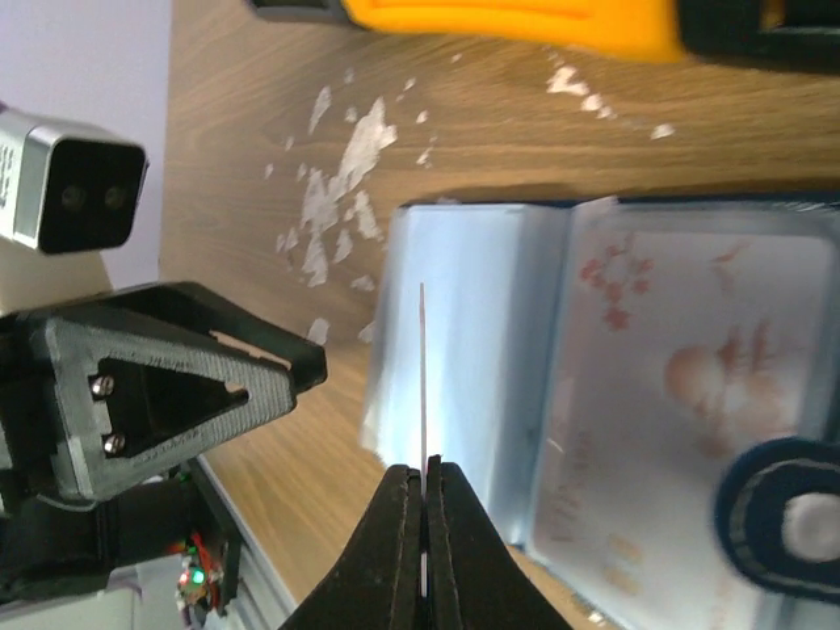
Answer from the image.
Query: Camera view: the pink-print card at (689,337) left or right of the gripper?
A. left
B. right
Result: B.
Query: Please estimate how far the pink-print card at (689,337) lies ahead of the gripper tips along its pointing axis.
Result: 2.2 centimeters
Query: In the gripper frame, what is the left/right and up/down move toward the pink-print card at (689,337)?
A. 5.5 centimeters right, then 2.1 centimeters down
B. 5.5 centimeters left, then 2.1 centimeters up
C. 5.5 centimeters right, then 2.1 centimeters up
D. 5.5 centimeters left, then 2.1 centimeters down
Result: C.
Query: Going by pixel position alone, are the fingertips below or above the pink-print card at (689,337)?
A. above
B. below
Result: B.
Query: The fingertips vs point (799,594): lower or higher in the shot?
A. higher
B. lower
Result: A.
